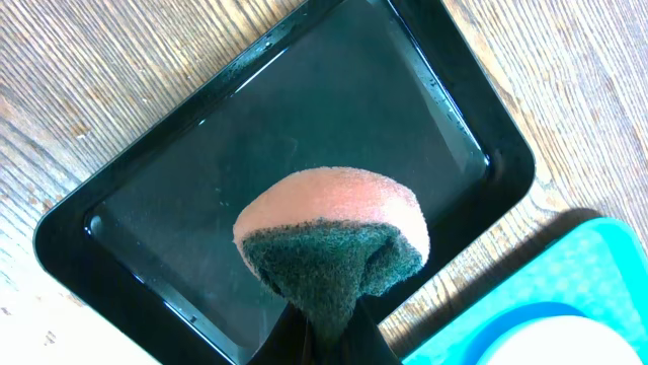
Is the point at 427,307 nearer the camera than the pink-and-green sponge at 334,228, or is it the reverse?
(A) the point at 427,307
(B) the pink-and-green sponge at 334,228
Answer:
(B)
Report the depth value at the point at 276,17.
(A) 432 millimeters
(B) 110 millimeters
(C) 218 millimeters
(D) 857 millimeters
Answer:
(C)
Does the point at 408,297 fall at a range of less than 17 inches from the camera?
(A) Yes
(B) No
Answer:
(A)
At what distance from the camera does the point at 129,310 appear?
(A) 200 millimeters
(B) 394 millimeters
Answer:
(A)
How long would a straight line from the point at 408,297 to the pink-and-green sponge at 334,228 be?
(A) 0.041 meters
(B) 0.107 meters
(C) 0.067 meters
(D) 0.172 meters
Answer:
(D)
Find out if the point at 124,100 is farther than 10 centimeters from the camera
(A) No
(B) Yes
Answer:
(B)
